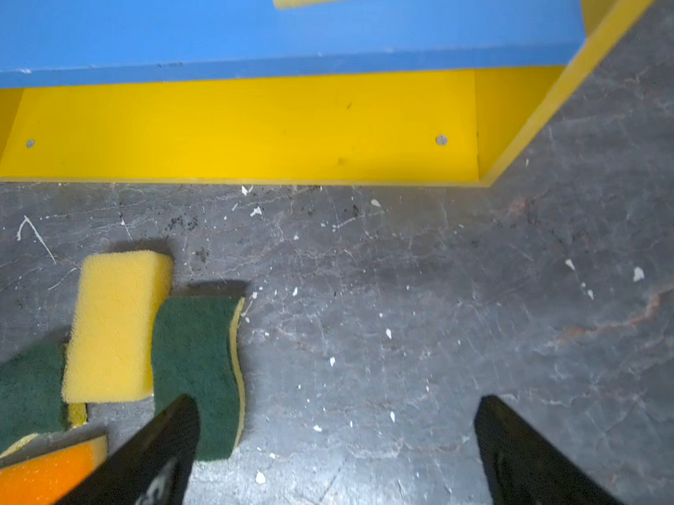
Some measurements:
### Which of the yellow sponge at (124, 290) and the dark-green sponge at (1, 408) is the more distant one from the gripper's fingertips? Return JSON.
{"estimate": "dark-green sponge"}

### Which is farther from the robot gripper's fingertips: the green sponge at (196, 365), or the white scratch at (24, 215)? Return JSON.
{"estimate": "white scratch"}

